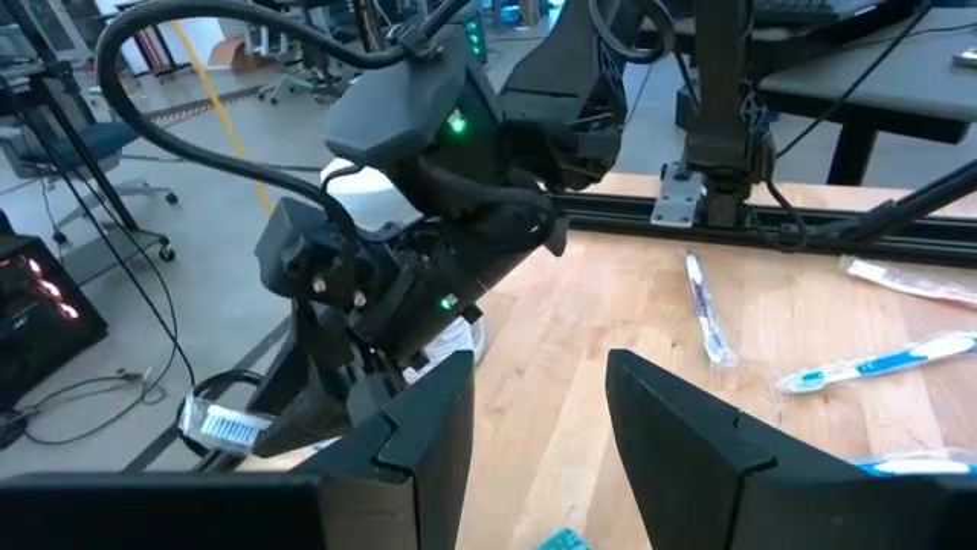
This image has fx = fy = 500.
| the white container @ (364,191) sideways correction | Left: 0.11m. |
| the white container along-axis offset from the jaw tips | 0.27m. |
